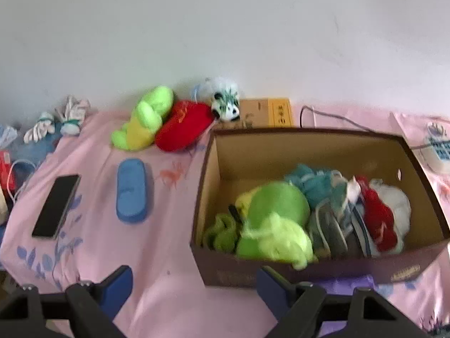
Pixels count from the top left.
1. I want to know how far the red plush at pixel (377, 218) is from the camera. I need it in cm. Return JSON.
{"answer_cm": 27.0}
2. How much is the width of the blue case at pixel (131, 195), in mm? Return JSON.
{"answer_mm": 56}
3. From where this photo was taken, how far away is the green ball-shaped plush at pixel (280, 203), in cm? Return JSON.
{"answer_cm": 29.3}
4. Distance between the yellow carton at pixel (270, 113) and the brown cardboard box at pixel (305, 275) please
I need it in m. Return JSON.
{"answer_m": 0.419}
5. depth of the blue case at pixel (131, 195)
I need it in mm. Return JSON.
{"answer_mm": 452}
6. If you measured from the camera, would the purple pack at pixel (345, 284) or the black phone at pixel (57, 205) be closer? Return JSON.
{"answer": "purple pack"}
